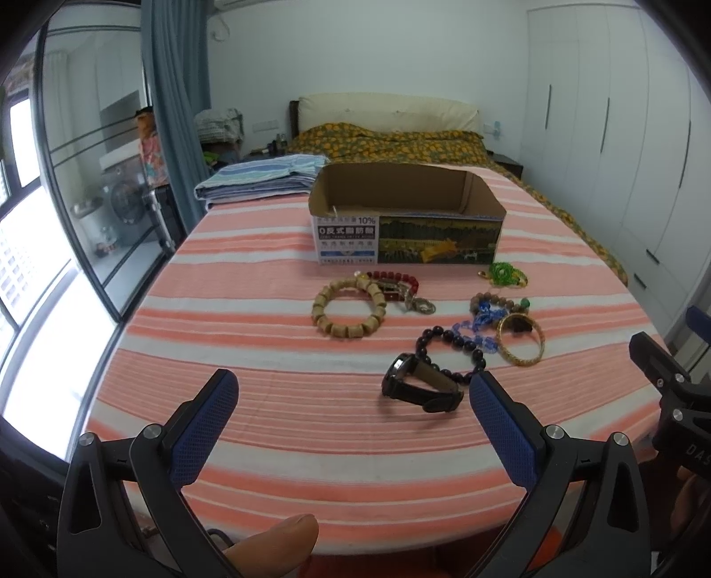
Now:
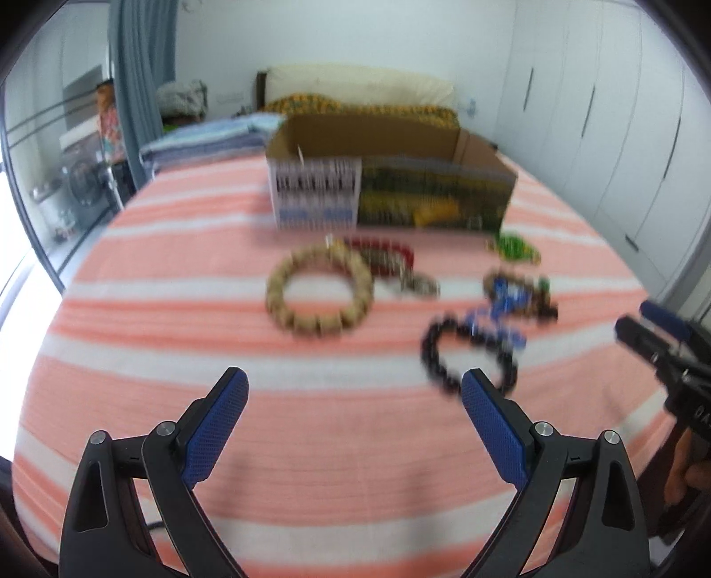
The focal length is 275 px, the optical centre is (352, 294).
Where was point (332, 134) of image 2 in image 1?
[360, 182]
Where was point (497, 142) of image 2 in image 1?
[523, 164]
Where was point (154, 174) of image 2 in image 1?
[208, 207]
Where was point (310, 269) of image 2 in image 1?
[343, 295]
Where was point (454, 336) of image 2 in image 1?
[441, 341]
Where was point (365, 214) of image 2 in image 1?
[384, 252]
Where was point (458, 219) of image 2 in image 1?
[457, 255]
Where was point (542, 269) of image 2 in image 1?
[528, 290]
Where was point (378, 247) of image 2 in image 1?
[393, 277]
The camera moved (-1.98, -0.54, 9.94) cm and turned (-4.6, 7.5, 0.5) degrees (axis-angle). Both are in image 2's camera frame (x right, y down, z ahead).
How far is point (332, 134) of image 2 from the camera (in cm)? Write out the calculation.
In image 1: (360, 182)
Lens distortion: too large to triangulate
Depth by eye ≈ 37.4 cm
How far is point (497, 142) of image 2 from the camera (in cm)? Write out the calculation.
In image 1: (523, 164)
Lens distortion: too large to triangulate
Depth by eye ≈ 228.6 cm
